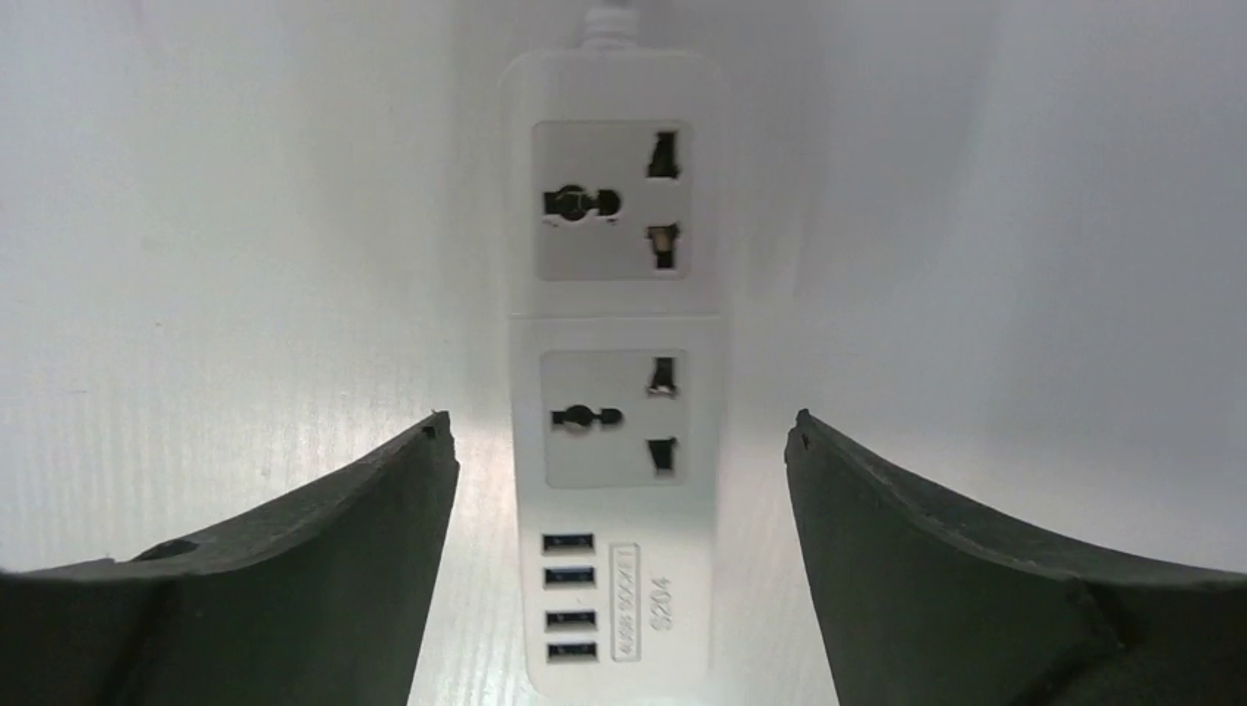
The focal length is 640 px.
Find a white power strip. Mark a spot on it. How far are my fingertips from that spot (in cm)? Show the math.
Where the fingertips would meet: at (622, 425), depth ≈ 14.9 cm
White power strip: at (616, 109), depth ≈ 13.2 cm
Ahead = object depth − fingertip depth = 13.2 − 14.9 = -1.7 cm
Right of the fingertips ≈ -0.1 cm
Down from the fingertips ≈ -6.7 cm
Distance = √(ahead² + right² + down²) = √((-1.7)² + (-0.1)² + (-6.7)²) = 6.9 cm
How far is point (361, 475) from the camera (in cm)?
10.3
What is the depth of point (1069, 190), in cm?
16.8
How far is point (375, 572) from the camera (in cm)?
9.9
